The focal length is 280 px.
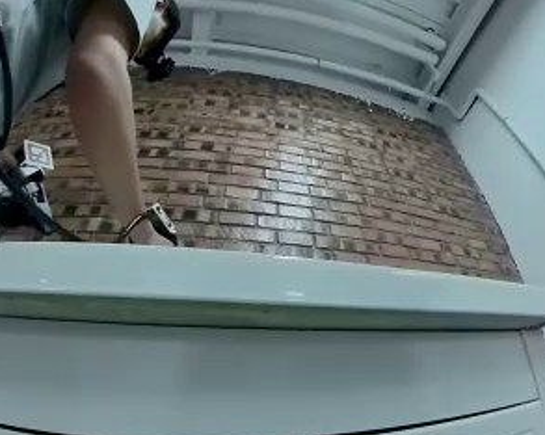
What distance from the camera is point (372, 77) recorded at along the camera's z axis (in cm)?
192.5

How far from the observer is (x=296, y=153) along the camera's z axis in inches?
49.03

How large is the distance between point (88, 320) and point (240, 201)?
0.800 m

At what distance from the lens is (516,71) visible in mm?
1334

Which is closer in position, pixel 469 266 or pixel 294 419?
pixel 294 419

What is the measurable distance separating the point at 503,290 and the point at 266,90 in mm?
1615

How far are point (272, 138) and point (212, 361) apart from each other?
3.878 feet

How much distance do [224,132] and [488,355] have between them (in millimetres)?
1243

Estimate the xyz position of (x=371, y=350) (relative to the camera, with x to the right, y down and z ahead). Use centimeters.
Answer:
(8.7, 11.7, 21.9)

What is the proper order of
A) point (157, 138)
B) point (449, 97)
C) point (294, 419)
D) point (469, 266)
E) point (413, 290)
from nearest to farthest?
point (294, 419) → point (413, 290) → point (469, 266) → point (157, 138) → point (449, 97)

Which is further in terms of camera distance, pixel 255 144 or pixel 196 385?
pixel 255 144

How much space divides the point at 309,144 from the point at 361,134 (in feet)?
1.146

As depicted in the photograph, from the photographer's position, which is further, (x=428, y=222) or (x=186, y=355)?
(x=428, y=222)

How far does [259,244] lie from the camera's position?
0.888 m

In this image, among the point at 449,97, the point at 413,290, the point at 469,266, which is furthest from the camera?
the point at 449,97

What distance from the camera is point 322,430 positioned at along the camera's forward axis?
0.563 ft

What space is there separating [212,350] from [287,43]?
2179mm

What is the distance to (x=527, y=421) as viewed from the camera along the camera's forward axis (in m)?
0.172

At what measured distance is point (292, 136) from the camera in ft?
4.351

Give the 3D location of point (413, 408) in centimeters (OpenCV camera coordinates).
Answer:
(12.2, 16.3, 18.5)

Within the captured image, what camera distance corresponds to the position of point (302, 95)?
1.639 m

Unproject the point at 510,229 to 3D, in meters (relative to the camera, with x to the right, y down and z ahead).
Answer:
(1.247, -0.010, 1.190)

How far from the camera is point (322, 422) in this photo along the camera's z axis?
17.5 cm
